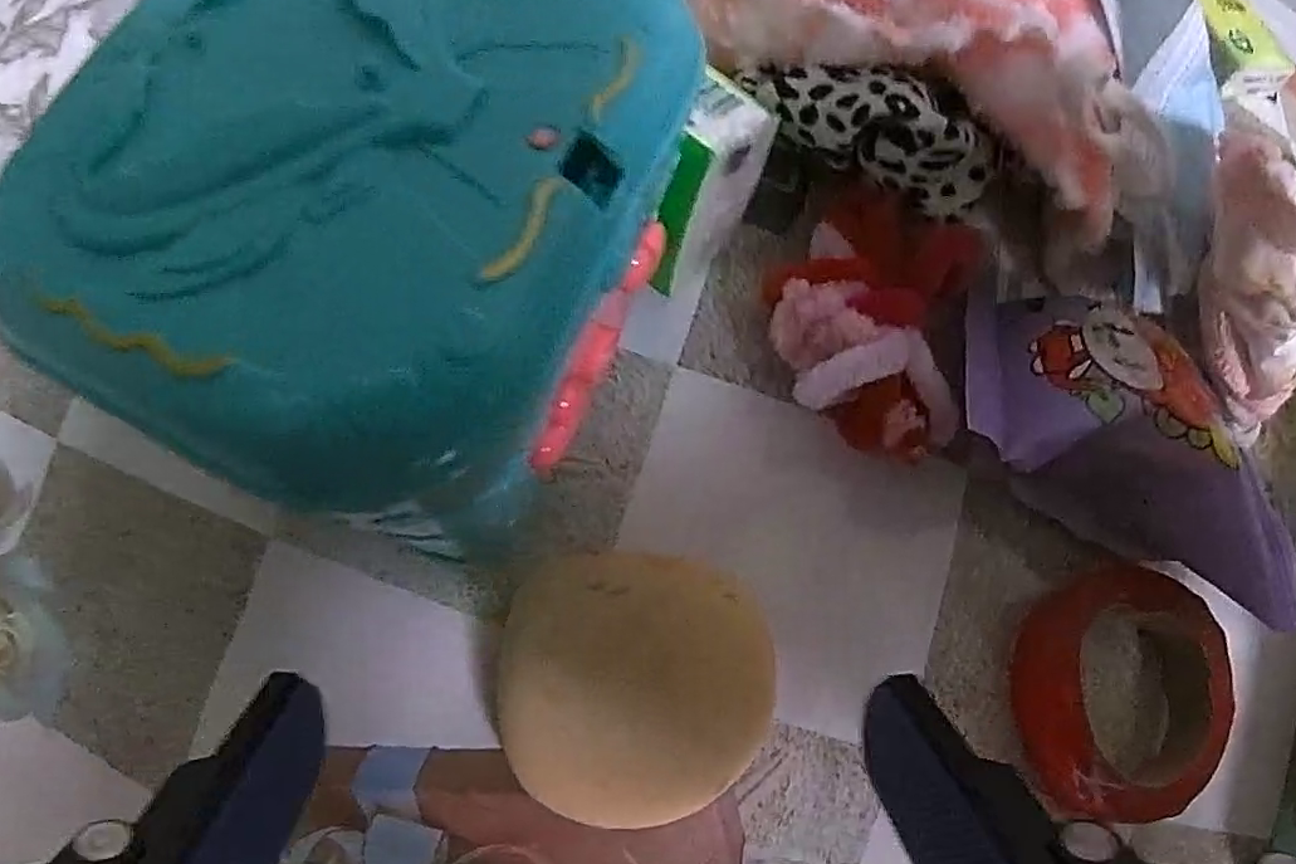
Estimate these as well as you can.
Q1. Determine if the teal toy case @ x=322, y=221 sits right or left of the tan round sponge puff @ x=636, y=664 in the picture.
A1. left

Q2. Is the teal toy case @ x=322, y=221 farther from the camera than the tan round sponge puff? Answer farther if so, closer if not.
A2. closer

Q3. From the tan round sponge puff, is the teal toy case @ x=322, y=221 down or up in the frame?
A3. up

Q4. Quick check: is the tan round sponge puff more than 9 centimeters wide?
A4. no

